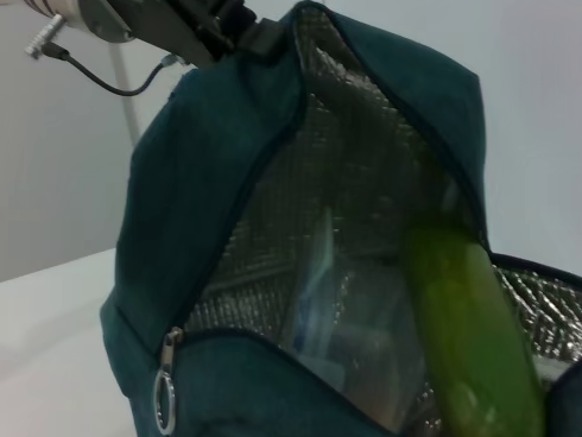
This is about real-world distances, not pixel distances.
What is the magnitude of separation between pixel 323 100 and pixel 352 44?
0.137ft

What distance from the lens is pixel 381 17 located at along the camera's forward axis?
0.718m

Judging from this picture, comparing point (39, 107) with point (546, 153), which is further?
point (39, 107)

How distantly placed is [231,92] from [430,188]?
0.430 ft

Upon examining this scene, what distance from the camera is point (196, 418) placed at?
1.036 ft

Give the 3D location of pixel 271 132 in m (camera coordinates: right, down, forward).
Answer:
(-0.010, -0.043, 0.359)

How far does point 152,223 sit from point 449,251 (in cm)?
15.3

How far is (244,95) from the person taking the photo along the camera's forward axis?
1.205 ft

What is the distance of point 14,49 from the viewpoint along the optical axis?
1497 mm

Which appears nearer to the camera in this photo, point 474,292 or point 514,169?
point 474,292

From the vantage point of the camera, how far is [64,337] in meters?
0.675

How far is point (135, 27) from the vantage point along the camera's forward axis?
450 mm

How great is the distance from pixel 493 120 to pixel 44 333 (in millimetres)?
460

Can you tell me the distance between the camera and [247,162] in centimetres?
34.6

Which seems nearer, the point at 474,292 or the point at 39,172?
the point at 474,292

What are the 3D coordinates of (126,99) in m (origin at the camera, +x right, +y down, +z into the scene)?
(-0.362, -0.262, 1.591)

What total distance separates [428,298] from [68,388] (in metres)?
0.351

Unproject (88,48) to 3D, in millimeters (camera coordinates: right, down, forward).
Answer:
(-431, -362, 1547)

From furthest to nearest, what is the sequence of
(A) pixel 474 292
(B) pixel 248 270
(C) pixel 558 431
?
(B) pixel 248 270
(A) pixel 474 292
(C) pixel 558 431

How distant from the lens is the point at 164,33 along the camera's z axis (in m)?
0.427

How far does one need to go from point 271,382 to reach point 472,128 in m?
0.180

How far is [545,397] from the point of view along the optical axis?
0.916ft

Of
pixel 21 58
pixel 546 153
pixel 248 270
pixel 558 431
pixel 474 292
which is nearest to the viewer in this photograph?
pixel 558 431
